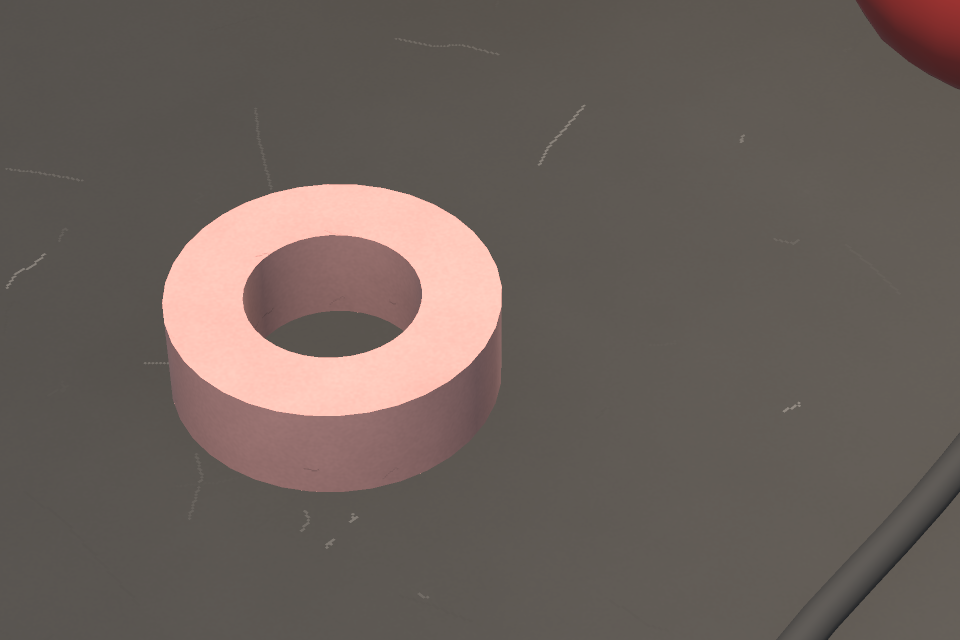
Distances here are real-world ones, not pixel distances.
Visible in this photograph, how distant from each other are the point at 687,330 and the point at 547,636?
7.8 centimetres

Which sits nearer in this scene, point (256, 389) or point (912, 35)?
point (256, 389)

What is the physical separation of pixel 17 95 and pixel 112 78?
0.020m

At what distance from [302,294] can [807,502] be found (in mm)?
102

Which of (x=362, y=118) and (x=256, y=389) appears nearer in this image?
(x=256, y=389)

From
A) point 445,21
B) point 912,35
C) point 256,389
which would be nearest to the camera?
point 256,389

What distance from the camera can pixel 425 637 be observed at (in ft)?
1.493

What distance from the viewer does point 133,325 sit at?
510 mm

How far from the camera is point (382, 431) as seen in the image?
1.544ft

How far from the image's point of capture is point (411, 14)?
0.578 metres

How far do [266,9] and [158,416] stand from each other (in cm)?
12.1

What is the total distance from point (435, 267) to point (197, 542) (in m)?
0.066

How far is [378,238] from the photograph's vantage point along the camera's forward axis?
0.499 metres

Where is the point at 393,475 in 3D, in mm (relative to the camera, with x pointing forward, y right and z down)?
(479, -15, 27)

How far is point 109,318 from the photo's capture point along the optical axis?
51.1 centimetres

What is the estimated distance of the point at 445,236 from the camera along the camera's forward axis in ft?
1.637

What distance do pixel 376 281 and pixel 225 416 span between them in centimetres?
4.6

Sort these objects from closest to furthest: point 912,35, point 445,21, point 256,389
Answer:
point 256,389
point 912,35
point 445,21

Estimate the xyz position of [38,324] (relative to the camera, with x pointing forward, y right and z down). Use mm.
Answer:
(510, -82, 1)

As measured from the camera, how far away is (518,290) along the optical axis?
20.33 inches

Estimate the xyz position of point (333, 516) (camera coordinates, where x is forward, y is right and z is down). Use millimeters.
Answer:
(475, -25, 34)

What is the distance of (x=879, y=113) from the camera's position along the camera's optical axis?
1.819 feet

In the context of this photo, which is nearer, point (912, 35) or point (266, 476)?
point (266, 476)
